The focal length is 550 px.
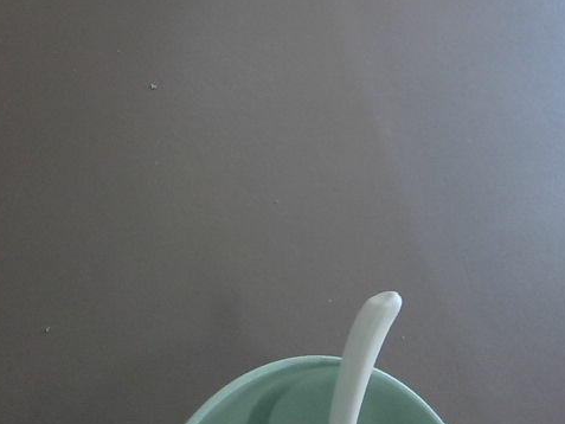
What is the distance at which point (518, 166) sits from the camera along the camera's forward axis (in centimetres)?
38.5

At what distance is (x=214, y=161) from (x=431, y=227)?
13.8 centimetres

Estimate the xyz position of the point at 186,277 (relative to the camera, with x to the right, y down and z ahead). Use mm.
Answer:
(-47, 33, 276)

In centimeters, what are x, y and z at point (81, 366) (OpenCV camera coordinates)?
(-8.7, 6.7, 24.4)

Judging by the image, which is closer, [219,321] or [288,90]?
[219,321]

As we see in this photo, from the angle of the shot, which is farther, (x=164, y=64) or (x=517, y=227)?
(x=517, y=227)

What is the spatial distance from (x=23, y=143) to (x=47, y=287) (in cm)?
7.5

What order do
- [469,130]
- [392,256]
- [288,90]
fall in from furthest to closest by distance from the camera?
[469,130], [288,90], [392,256]

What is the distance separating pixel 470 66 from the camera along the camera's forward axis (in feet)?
1.361

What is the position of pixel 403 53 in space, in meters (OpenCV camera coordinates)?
(0.088, -0.115, 0.395)

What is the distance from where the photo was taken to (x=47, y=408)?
0.234 metres

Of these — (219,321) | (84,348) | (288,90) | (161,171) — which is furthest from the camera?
(288,90)

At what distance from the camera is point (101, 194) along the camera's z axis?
280 millimetres

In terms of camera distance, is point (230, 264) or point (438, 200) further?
point (438, 200)

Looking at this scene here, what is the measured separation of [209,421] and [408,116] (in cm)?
24.4

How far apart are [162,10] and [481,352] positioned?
27.9cm

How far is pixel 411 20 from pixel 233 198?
0.217 meters

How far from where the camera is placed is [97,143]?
291 millimetres

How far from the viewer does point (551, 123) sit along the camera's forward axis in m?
0.418

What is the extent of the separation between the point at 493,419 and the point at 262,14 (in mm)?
285

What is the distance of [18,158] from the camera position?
0.274m

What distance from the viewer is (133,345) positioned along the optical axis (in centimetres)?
25.5

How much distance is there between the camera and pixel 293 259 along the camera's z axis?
0.298 meters
